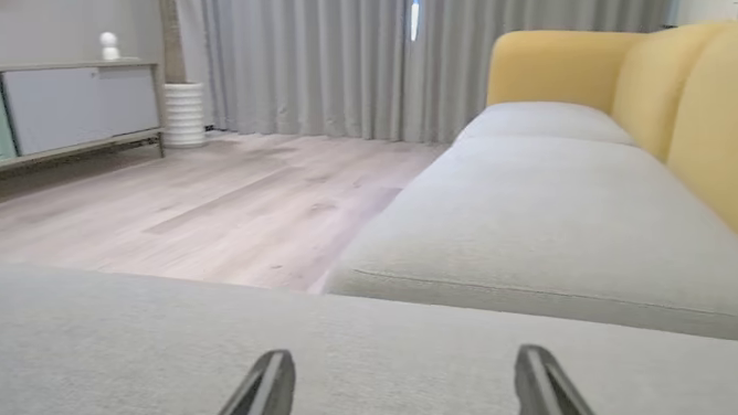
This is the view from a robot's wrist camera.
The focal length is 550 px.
Give me the range from the camera to the surface at (662, 8). (in centimetres) A rough figure will do. Spell it out.
Three hundred twenty-eight centimetres.
Tell me the distance from the camera to the surface at (377, 277). (in centimetres) A rough figure will do. Spell it out.
Sixty-four centimetres.
How much distance lies between the surface at (341, 137) and the surface at (240, 150), point to point, in centimetres? A rough figure will do. Spell it out.
Eighty-two centimetres.
what depth is the surface at (519, 130) at
(in centimetres) A rough figure will do. Spell it out.
One hundred seventy-four centimetres.
What is the Euclidean distance between the surface at (456, 262) and the surface at (634, 7), in centimetres? A rough figure will do. Spell it out.
Three hundred twenty-six centimetres.
Tell me the distance from the viewpoint to the surface at (634, 7). (in centimetres) A rough figure will do. Spell it out.
Three hundred thirty-two centimetres.
What depth does the camera see the surface at (341, 137) at, in centimetres? A rough figure will do. Spell it out.
Three hundred ninety-seven centimetres.
Estimate the distance that separates the surface at (519, 130) and the surface at (662, 8). (in centimetres) A rough figure will do. Spell it out.
Two hundred fifteen centimetres.
